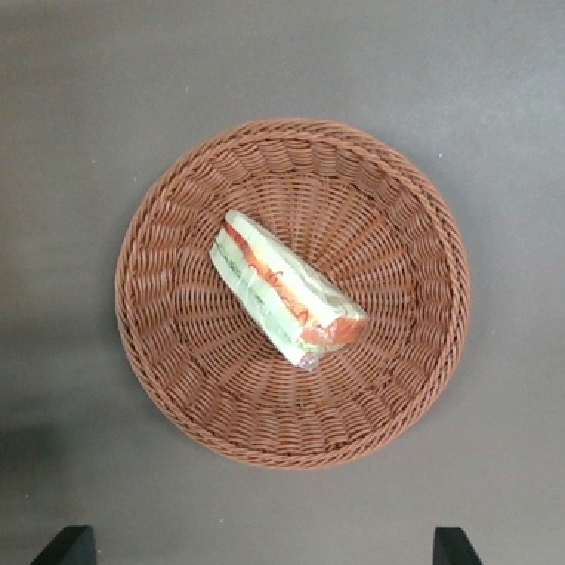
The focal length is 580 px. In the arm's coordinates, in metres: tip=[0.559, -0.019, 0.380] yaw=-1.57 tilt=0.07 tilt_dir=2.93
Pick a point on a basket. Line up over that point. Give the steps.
Basket: pixel (339, 195)
Spot straight below the gripper: (297, 344)
Error right in the picture ~ 0.035 m
Error up in the picture ~ 0.106 m
Picture right, in the arm's axes = (cos(yaw), sin(yaw)) = (cos(-1.57), sin(-1.57)) = (0.001, -1.000)
Picture up, in the arm's axes = (-sin(yaw), cos(yaw)) = (1.000, 0.001)
Move = error right * picture right + error up * picture up = 0.035 * (0.001, -1.000) + 0.106 * (1.000, 0.001) = (0.106, -0.035) m
Goal = tip + move = (0.559, -0.019) + (0.106, -0.035) = (0.665, -0.054) m
Distance to move = sqrt(0.106**2 + (-0.035)**2) = 0.112 m
Lined up to begin with (within 0.02 m)? 0.112 >= 0.02, so no
